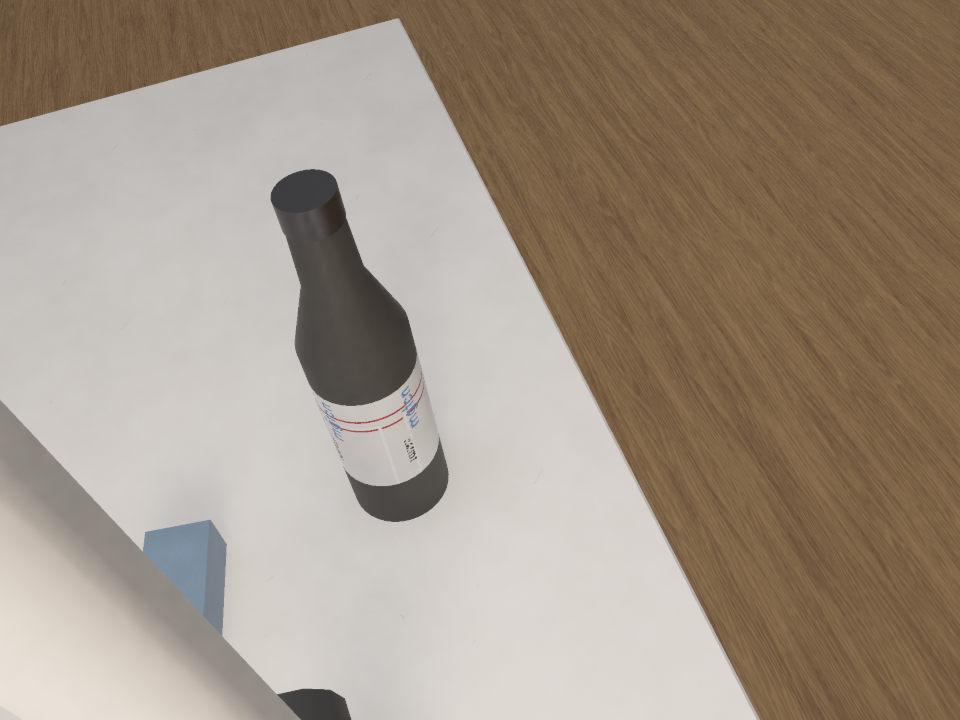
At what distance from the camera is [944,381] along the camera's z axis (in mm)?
1672

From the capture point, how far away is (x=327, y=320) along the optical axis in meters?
0.441

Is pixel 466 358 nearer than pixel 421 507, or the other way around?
pixel 421 507

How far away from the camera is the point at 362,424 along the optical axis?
1.591ft

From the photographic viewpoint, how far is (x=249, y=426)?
2.043 feet

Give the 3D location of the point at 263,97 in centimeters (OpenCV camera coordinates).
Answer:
(-20.9, -25.3, 88.9)

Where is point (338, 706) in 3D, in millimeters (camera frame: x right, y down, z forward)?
(-54, 132, 352)

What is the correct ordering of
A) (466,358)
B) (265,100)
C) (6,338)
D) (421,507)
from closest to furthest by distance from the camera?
(421,507) → (466,358) → (6,338) → (265,100)

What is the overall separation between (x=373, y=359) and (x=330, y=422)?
6.1 centimetres

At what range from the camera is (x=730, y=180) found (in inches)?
82.82

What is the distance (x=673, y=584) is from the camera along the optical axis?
20.12 inches

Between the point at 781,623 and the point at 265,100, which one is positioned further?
the point at 781,623

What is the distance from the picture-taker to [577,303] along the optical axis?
75.23 inches

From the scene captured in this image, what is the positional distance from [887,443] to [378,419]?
1.358m

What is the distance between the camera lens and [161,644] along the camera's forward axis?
0.213 meters

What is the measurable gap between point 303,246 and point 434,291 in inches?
10.93

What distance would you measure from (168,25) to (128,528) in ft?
8.925

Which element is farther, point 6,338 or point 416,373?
point 6,338

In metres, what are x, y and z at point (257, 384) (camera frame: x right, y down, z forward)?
(-0.156, 0.017, 0.647)

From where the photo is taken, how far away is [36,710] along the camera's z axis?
199mm

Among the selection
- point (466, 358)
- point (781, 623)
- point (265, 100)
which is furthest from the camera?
point (781, 623)

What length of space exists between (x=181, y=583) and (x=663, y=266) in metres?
1.572

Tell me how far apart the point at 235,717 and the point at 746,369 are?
1604 millimetres
